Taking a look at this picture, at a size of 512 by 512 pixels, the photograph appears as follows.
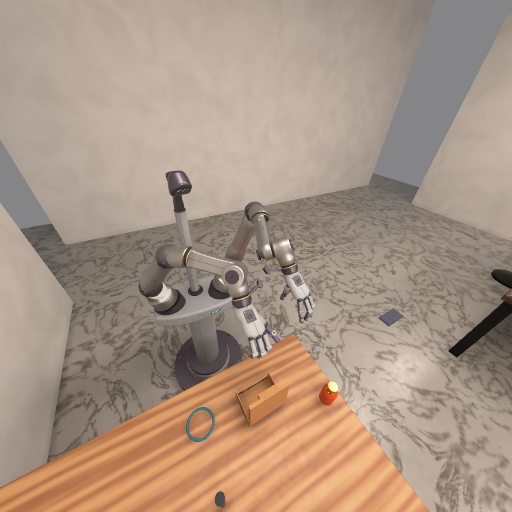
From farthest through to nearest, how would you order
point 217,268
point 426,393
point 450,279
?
point 450,279 > point 426,393 > point 217,268

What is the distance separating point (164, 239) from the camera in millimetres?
3174

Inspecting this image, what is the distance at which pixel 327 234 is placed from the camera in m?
3.478

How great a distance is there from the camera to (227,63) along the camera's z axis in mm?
2750

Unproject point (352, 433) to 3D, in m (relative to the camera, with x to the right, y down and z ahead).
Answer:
(0.375, 0.690, 0.812)

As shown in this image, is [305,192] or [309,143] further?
[305,192]

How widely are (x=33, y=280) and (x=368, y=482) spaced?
2381mm

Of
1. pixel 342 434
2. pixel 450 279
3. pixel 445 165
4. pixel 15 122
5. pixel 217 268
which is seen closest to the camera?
pixel 217 268

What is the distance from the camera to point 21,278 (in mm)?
1501

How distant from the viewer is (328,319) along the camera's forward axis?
2.122m

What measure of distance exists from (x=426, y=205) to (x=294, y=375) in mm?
5168

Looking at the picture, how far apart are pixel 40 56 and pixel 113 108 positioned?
0.628 m

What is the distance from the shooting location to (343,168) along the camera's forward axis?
485.6cm

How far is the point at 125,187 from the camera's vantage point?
2947mm

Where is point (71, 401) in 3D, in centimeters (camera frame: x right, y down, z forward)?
(-130.9, 103.2, 148.2)

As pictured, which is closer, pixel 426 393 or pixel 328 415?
pixel 328 415

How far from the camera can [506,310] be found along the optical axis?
149.0 centimetres

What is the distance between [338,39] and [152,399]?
16.967 ft

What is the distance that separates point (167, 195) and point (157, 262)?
289.5cm

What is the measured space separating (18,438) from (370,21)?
607.7cm

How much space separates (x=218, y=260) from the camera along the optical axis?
28.35 inches

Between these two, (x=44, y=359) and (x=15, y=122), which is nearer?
(x=44, y=359)

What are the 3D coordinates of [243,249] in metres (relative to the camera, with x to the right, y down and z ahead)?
(-0.066, -0.034, 1.103)
